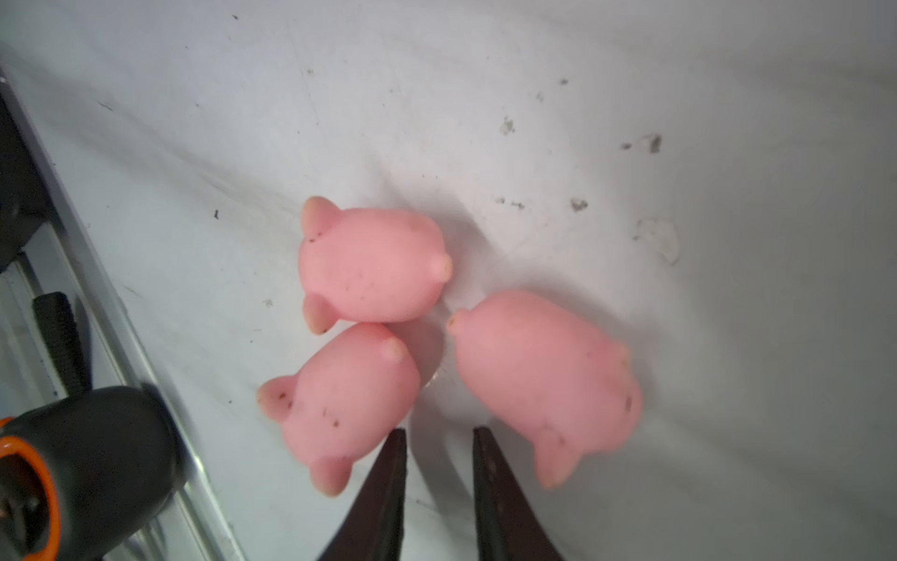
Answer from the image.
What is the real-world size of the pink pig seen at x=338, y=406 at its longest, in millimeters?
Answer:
~40 mm
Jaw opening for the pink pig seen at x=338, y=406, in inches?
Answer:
~1.1 in
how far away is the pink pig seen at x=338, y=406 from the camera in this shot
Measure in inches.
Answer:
~3.2 in
